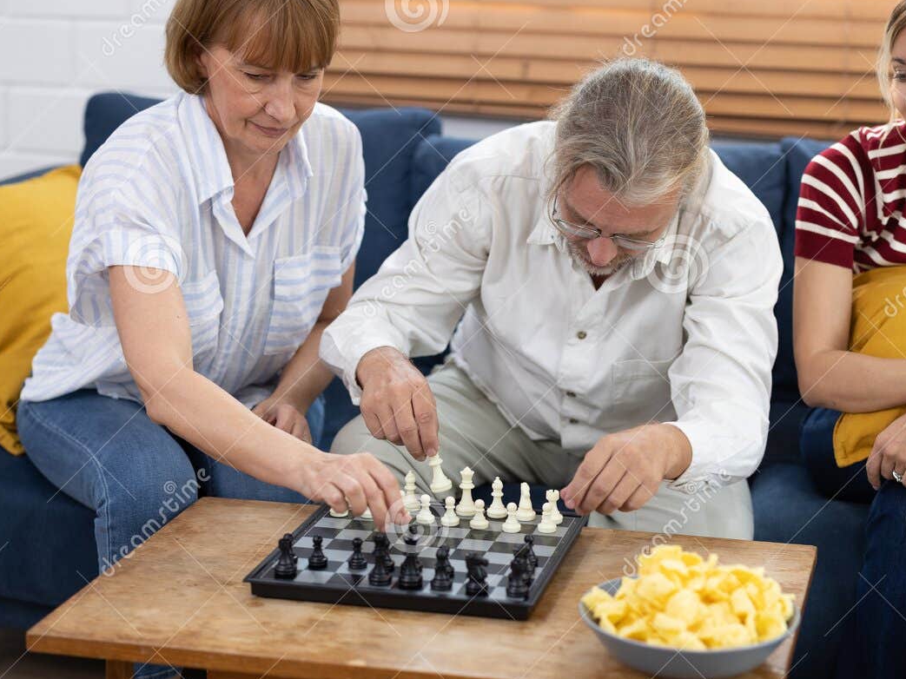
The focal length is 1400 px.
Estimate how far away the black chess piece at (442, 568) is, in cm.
148.1
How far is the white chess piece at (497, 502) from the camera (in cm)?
167.5
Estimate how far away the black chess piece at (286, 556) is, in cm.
149.2
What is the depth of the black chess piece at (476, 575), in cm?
146.5
